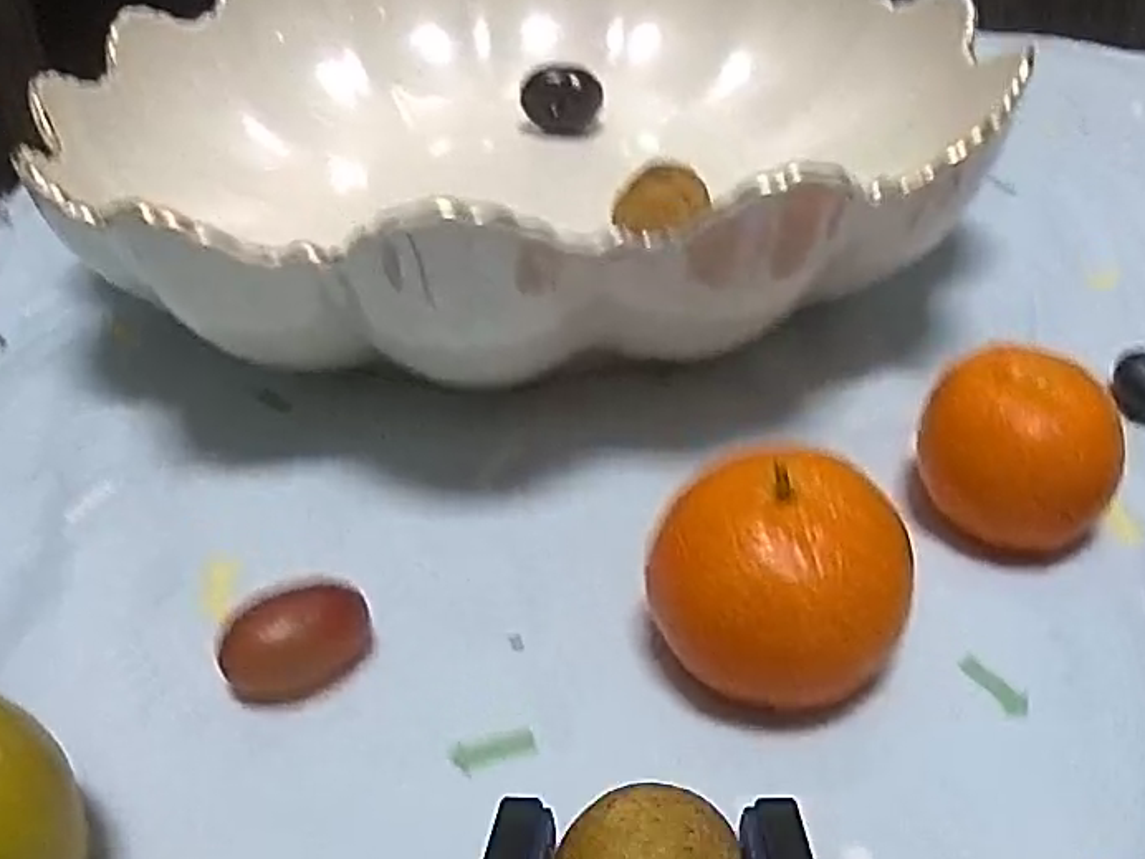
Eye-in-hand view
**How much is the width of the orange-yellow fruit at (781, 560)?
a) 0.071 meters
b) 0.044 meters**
b)

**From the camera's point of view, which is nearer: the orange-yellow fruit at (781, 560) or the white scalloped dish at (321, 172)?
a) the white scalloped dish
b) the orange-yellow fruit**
b)

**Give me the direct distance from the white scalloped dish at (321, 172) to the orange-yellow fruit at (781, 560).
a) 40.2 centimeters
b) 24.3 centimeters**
b)

